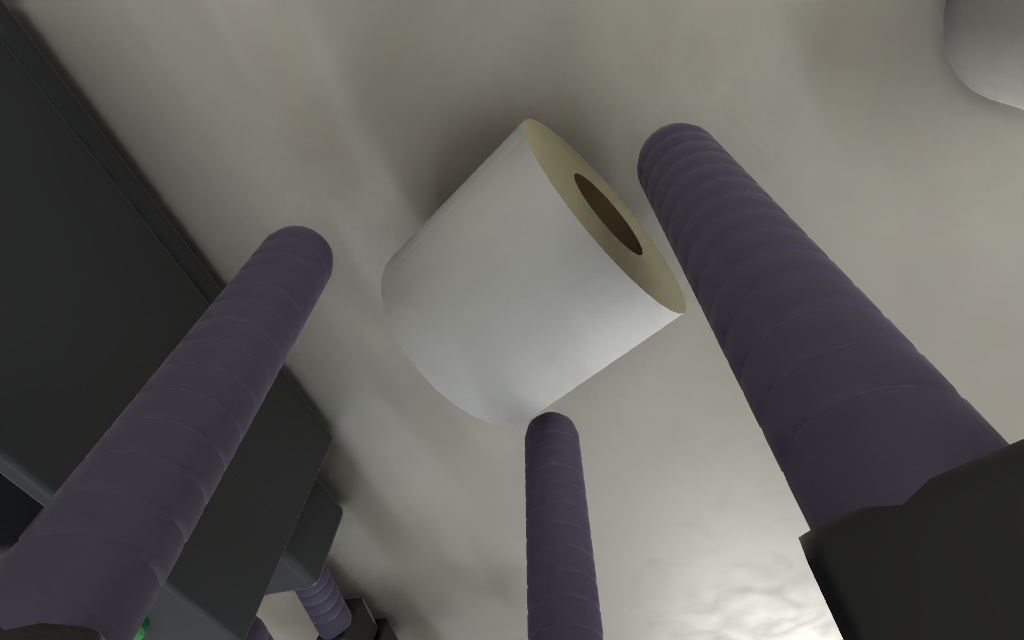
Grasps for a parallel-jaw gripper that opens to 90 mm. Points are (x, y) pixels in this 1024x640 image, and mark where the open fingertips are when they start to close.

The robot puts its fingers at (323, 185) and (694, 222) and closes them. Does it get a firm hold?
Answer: No

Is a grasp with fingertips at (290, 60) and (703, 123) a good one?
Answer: No

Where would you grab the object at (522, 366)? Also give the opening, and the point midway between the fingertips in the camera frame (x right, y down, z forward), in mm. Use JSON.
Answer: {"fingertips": [[359, 234], [706, 281]], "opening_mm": 89, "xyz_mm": [6, -16, 133]}

